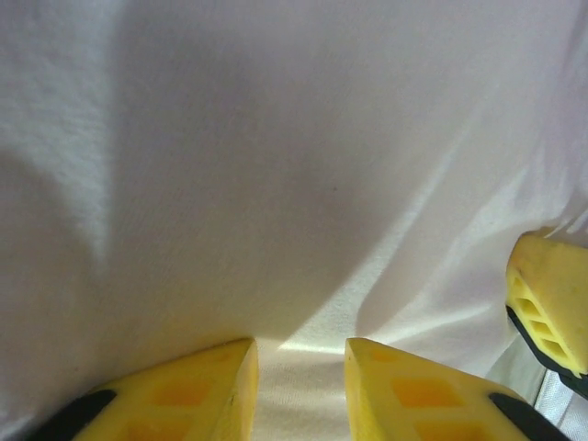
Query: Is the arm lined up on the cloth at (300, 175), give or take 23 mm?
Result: no
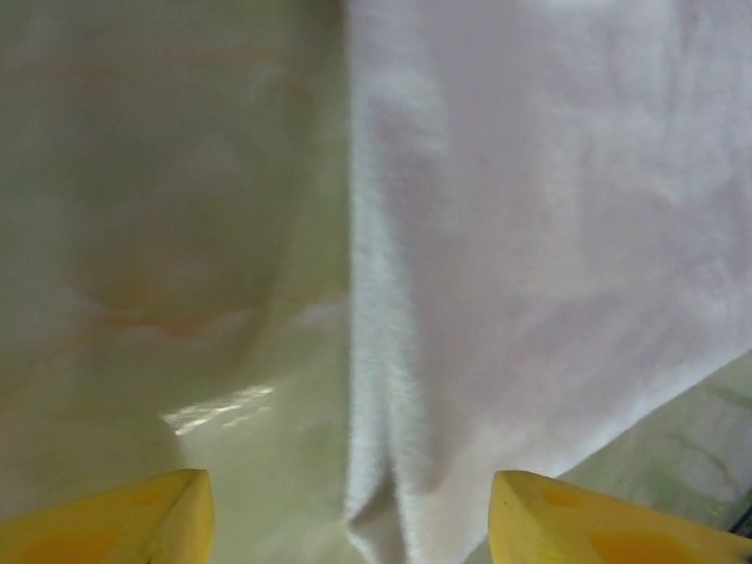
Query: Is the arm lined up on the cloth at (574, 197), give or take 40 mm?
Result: no
